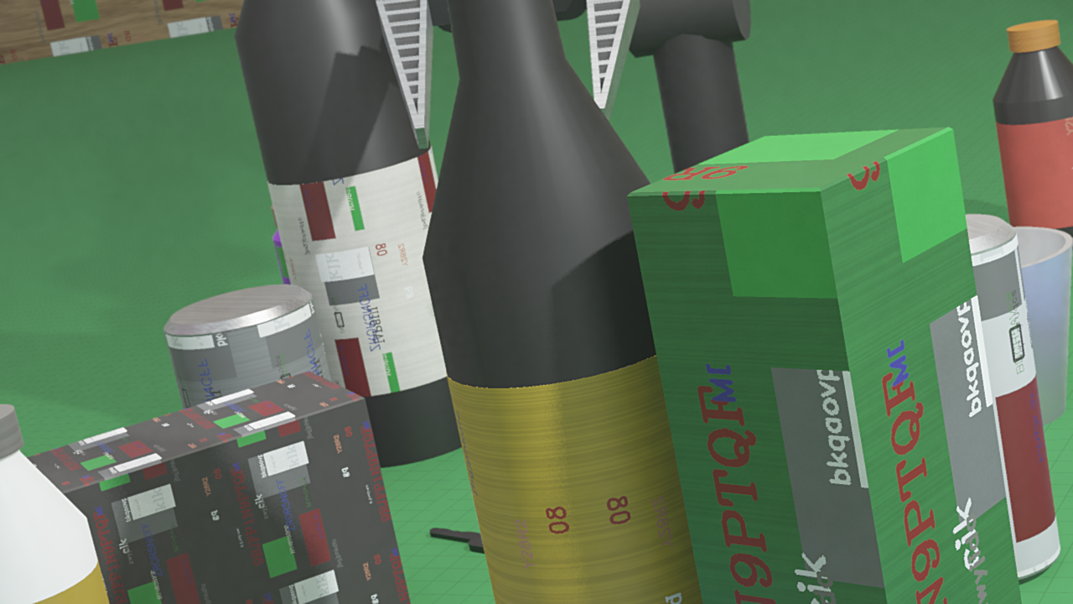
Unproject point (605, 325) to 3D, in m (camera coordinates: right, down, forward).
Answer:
(0.020, 0.007, 0.552)

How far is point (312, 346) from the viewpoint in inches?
36.94

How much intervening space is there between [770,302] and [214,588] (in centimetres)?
33.8

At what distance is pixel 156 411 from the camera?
4.002 feet

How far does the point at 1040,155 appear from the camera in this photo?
115.5 cm

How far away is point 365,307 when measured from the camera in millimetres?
990

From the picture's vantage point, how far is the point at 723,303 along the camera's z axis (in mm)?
509

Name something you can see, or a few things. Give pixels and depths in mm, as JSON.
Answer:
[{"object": "bottle", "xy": [1037, 128], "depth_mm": 1152}]

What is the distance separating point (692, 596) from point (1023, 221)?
66.3cm

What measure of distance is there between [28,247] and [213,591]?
4.229 feet

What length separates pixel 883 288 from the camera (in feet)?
1.637

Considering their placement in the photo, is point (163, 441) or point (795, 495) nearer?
point (795, 495)

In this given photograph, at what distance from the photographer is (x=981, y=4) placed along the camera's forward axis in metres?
2.365

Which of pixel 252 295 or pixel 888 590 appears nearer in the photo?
pixel 888 590

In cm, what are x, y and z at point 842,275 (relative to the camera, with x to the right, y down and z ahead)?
(7.7, -0.7, 48.5)

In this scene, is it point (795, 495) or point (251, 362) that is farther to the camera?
point (251, 362)

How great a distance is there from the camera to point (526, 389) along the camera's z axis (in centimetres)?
55.6

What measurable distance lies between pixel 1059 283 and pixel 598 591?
376 millimetres
